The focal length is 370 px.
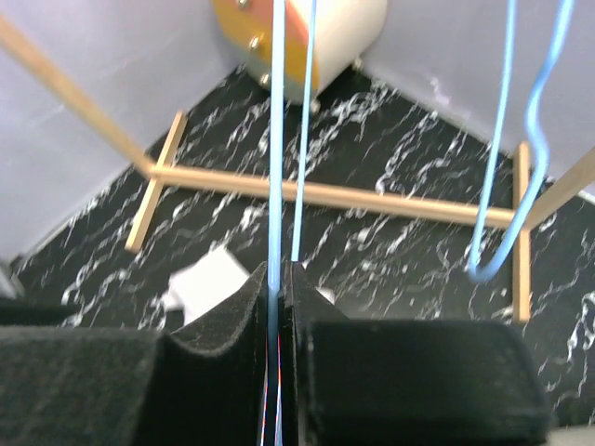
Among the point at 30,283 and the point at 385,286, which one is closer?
the point at 385,286

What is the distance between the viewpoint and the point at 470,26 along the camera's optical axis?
0.492 m

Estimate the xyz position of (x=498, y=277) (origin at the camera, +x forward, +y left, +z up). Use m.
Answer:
(0.511, -0.283, -0.072)

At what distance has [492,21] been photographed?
0.468 metres

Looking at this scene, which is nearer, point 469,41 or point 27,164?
point 469,41

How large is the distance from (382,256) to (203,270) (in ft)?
0.870

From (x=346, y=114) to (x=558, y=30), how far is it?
12.49 inches

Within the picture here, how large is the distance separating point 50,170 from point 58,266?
0.543ft

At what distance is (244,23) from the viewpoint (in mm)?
546

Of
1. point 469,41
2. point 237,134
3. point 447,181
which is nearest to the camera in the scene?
point 469,41

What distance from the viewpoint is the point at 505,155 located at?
0.578m

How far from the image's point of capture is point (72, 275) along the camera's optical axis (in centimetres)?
61.6

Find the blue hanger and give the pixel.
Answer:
(276,139)

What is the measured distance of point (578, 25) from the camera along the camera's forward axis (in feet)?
1.327

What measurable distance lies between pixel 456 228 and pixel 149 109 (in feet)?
1.905

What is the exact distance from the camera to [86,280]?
60.8cm

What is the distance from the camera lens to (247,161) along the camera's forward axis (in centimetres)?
64.6

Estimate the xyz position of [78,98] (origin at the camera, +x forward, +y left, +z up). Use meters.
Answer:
(0.451, 0.274, 0.159)
